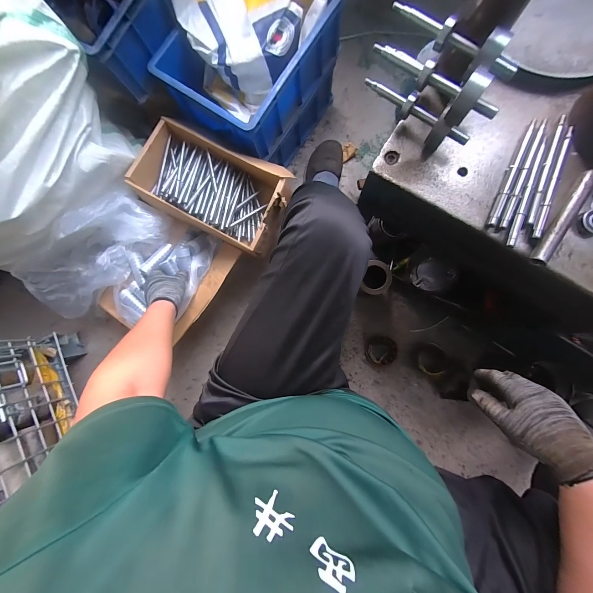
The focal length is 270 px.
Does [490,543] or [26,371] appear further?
[26,371]

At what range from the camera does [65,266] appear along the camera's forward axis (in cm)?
70.5

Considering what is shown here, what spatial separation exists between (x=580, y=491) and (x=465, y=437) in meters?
0.52

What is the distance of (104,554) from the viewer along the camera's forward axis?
142mm

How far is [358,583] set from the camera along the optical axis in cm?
17.2

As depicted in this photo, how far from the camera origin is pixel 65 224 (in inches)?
23.15

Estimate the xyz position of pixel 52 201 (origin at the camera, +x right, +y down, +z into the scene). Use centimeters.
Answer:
(-50.7, -19.8, 56.3)

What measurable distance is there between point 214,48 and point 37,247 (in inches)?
24.17

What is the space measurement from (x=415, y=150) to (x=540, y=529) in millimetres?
545

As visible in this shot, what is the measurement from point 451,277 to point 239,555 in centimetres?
76.6

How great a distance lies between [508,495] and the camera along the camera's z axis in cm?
42.7

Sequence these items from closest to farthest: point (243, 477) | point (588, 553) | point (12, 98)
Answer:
point (243, 477) → point (588, 553) → point (12, 98)

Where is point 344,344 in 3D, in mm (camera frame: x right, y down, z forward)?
(146, 146, 832)

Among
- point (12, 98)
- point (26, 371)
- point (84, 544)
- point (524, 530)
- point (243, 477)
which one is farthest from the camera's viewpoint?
point (26, 371)

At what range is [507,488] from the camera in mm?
437

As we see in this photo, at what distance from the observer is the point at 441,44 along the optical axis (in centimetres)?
32.3

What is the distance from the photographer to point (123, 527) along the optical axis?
0.16 metres

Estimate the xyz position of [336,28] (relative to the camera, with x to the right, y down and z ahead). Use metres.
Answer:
(0.095, -0.639, 0.647)

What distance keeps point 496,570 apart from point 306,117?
100.2 centimetres

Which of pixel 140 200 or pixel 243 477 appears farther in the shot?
pixel 140 200

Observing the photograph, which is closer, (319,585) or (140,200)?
(319,585)

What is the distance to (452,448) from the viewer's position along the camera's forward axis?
77.0cm

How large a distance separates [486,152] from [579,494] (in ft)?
1.45
